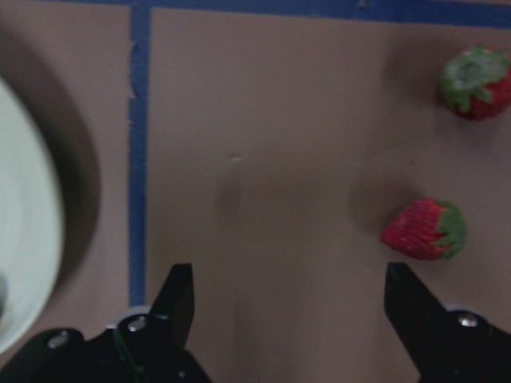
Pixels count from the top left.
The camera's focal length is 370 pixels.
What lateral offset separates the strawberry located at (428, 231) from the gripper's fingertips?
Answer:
Roughly 6.6 cm to the right.
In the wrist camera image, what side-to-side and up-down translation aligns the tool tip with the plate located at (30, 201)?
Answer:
Move 12.7 cm to the left and 2.7 cm up to align with the plate.
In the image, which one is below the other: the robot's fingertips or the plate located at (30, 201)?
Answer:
The robot's fingertips appear below the plate located at (30, 201) in the image.
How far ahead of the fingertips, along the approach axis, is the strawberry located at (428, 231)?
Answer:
About 2.0 cm.
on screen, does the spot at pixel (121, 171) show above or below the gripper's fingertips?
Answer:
The spot at pixel (121, 171) appears above the gripper's fingertips in the image.
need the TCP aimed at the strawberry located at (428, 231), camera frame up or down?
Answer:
Move up in the image.
